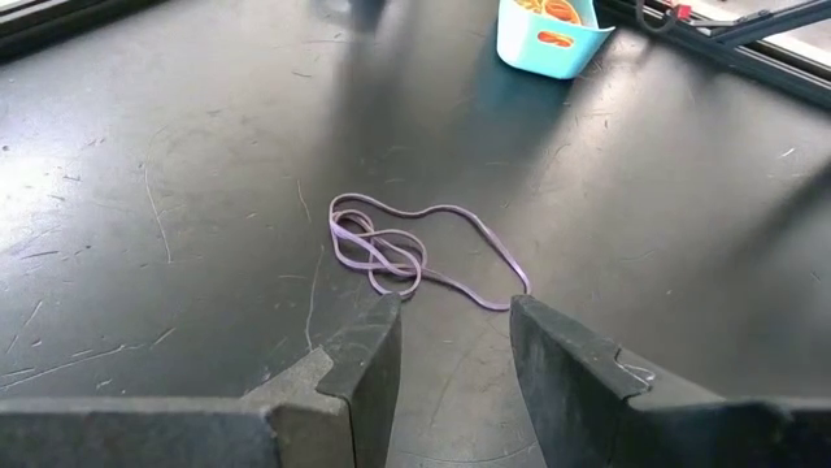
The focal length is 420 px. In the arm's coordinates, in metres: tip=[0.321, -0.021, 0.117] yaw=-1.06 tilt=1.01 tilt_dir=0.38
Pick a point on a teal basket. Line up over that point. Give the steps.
Teal basket: at (558, 60)
Going straight down, the gripper lands at: (388, 426)
Offset right in the image ≈ 0.140 m
Offset up in the image ≈ 0.319 m
Image right, in the arm's axes = (cos(yaw), sin(yaw)) = (cos(-1.06), sin(-1.06)) = (0.489, -0.872)
Image up, in the arm's axes = (-sin(yaw), cos(yaw)) = (0.872, 0.489)
Move = offset right × image right + offset up × image up = 0.140 × (0.489, -0.872) + 0.319 × (0.872, 0.489) = (0.347, 0.034) m
New position = tip + move = (0.321, -0.021) + (0.347, 0.034) = (0.668, 0.013) m
Distance to move = √(0.347² + 0.034²) = 0.349 m
Lined up before the move (within 0.02 m)? 0.349 ≥ 0.02, so no
